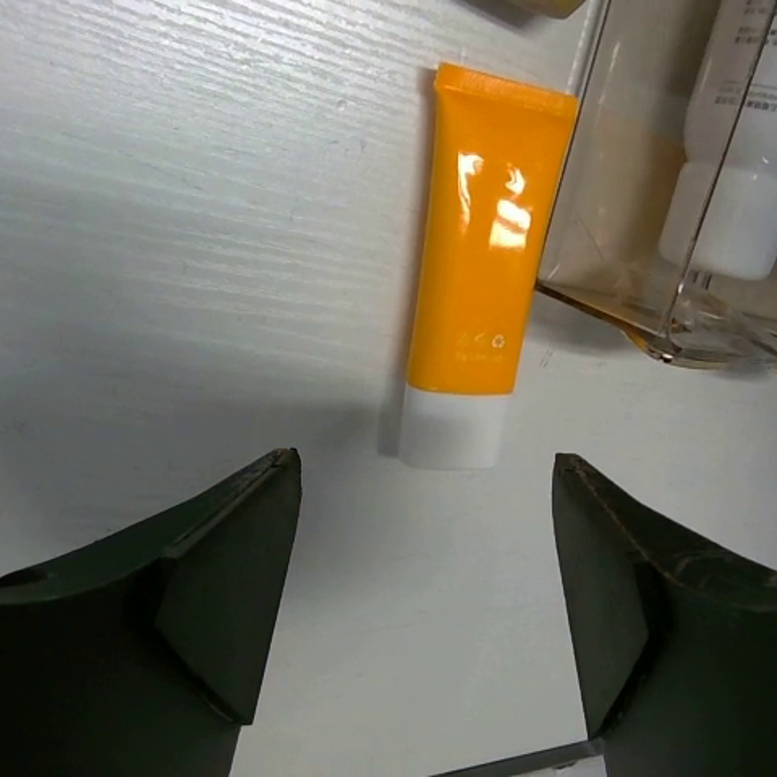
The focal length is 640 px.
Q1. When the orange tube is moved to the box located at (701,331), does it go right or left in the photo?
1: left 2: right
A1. 2

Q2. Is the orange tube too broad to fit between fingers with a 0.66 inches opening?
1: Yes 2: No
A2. 1

